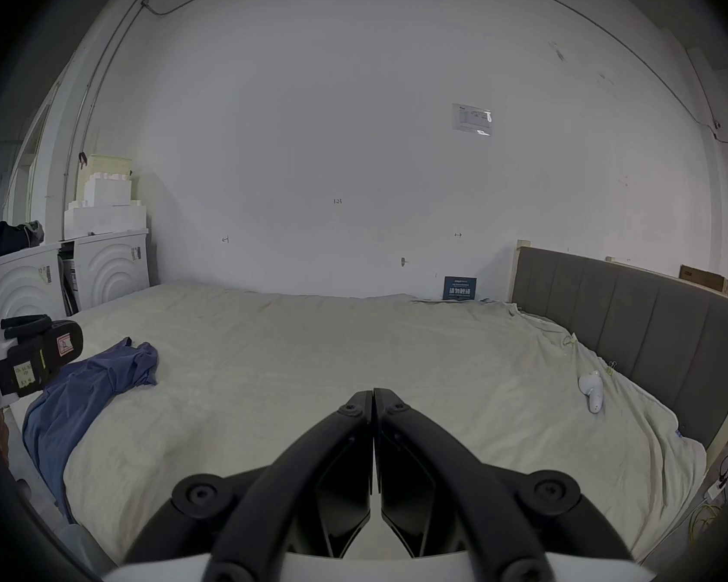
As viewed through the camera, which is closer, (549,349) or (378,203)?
(549,349)

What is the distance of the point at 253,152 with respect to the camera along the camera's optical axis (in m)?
1.103

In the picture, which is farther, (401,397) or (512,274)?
(512,274)

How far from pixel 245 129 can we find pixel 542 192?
1684mm

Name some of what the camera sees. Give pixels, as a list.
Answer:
- grey padded headboard (627, 322)

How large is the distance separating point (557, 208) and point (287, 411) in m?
1.569

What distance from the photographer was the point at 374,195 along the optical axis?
44.57 inches

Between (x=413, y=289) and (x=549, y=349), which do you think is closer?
(x=549, y=349)

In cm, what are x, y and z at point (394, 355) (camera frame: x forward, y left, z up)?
(62.6, -7.9, -16.9)

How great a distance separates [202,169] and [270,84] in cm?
62.9

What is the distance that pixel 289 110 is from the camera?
3.404 ft

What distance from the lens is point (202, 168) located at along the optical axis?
1.133m

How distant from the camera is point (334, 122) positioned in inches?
41.27

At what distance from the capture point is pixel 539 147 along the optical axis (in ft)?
3.234

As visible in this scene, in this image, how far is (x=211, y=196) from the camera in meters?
1.173

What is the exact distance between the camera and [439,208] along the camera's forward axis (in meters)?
1.127

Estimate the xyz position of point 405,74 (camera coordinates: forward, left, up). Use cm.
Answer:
(94.9, -20.1, 113.5)

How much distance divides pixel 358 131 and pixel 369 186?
0.300 metres
